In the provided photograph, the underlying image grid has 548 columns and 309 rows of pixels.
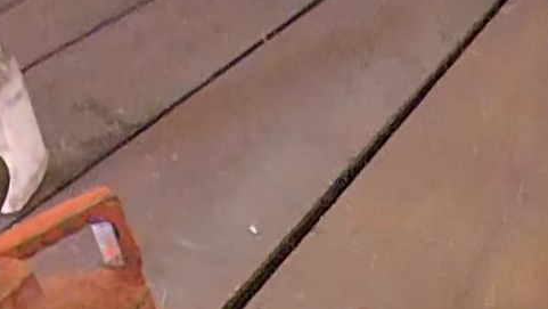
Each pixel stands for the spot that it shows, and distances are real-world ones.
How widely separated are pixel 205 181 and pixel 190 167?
0.253 feet

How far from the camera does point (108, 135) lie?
1506mm

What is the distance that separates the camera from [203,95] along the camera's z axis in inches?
62.28

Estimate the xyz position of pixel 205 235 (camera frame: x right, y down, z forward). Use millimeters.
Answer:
(-158, 187, 1684)

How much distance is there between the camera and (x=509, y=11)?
6.596ft

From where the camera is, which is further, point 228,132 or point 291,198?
point 291,198

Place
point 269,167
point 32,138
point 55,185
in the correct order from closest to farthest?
point 32,138 → point 55,185 → point 269,167

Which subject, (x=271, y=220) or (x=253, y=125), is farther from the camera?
(x=271, y=220)

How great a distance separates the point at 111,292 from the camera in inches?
22.18

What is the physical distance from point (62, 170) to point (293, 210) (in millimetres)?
615

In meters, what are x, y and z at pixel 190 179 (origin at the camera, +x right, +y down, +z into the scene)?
(-0.195, 0.059, 1.710)

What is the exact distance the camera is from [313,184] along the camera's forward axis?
177.8 centimetres

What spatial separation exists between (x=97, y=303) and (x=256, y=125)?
106.3cm

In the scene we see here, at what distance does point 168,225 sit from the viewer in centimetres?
169.3

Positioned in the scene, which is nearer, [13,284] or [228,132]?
[13,284]

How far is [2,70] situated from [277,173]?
74.4cm

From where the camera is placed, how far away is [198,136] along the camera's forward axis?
160.5 centimetres

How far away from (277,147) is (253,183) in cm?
13.8

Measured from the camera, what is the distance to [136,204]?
5.443 ft

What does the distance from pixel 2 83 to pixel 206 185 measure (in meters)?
0.620

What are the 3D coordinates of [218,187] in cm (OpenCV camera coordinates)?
(-13.1, 7.8, 170.8)

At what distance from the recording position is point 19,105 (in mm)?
1268

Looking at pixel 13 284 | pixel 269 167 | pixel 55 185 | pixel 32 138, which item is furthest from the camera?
pixel 269 167
